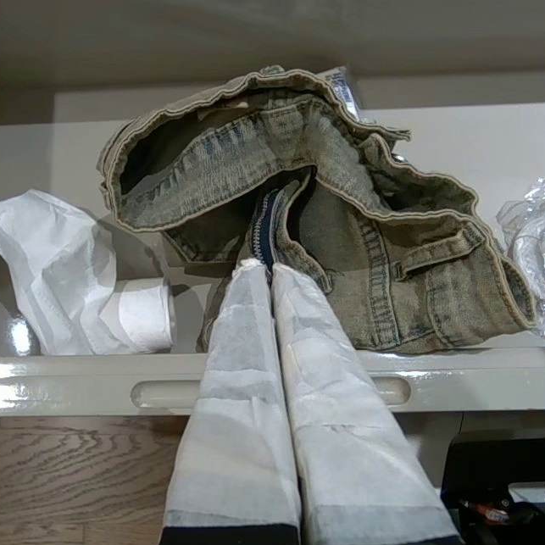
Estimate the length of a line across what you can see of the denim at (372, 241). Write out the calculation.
Physical span ~ 22.0 cm
Edge pixels: (153, 111), (520, 329)
Span in the image = sqrt((520 - 153)**2 + (329 - 111)**2) = 427 px
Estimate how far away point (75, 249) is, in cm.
40.7
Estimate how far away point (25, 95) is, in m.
0.514
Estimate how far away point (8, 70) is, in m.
0.485
